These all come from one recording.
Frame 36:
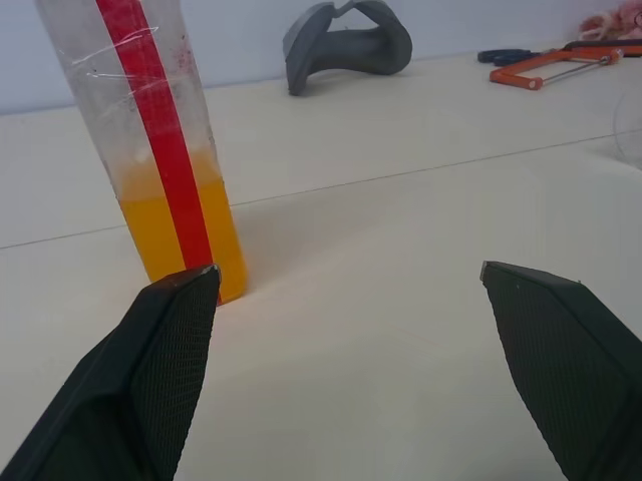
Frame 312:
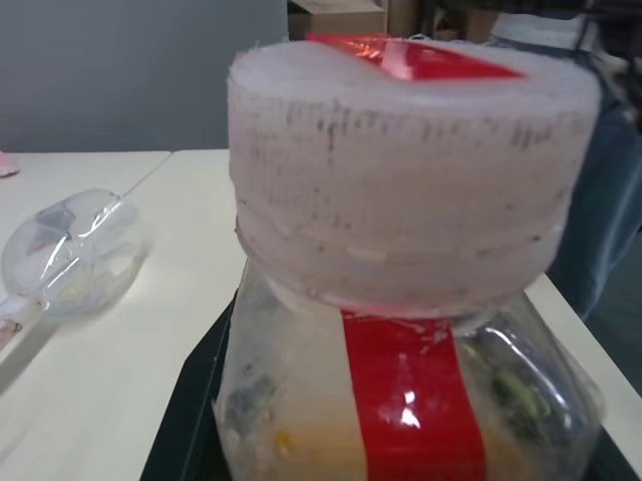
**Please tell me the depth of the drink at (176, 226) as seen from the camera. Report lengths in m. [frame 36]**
approx. 0.16 m

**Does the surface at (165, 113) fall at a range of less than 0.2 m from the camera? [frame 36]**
yes

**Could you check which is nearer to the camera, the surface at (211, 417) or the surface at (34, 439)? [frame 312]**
the surface at (211, 417)

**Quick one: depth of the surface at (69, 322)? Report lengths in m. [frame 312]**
approx. 0.26 m

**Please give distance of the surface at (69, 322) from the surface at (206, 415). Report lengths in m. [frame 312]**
approx. 0.25 m

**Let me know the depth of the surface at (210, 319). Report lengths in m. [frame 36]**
approx. 0.10 m

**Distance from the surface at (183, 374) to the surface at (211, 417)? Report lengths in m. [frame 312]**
approx. 0.01 m

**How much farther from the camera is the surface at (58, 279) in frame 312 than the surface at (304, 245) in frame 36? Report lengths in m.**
0.03 m

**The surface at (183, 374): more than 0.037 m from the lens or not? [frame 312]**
yes

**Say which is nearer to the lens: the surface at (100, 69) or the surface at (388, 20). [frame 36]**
the surface at (100, 69)

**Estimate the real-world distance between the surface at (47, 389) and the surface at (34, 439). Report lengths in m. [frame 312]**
approx. 0.03 m

